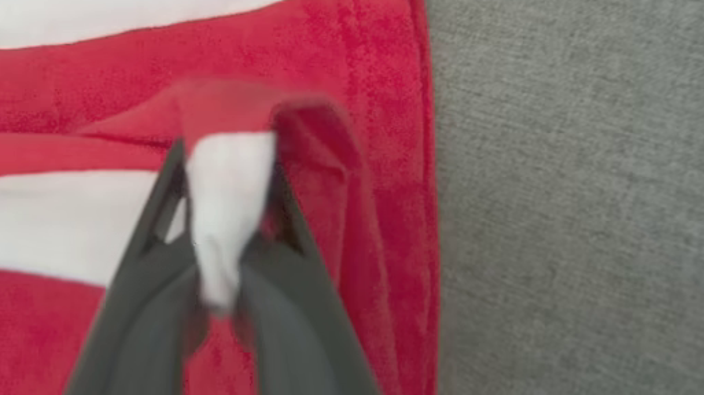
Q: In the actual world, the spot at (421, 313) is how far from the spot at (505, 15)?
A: 7.6 cm
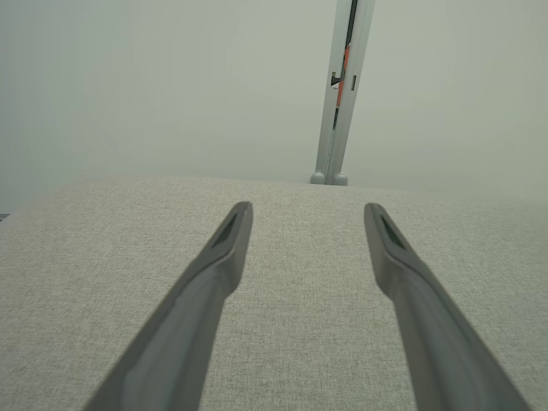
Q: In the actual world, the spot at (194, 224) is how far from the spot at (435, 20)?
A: 67.3 cm
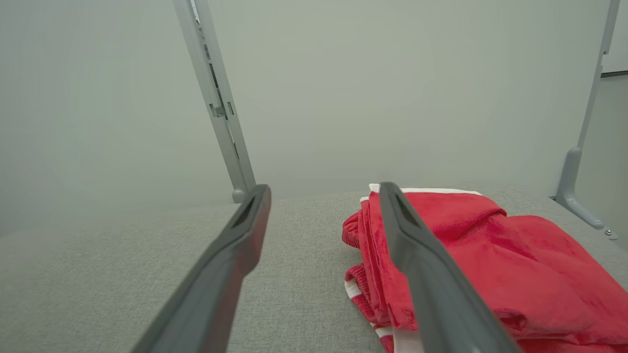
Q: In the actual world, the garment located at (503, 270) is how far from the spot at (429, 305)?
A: 20.1 cm
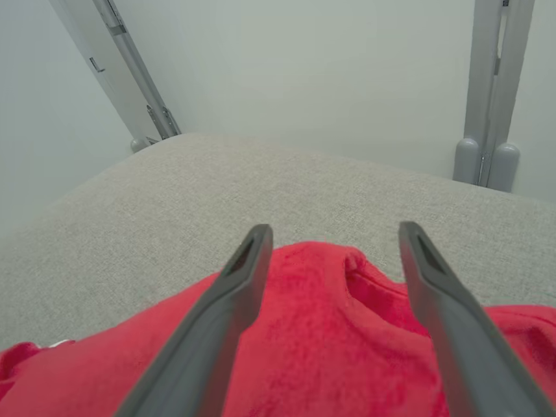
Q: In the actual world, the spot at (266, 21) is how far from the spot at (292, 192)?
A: 51.9 cm
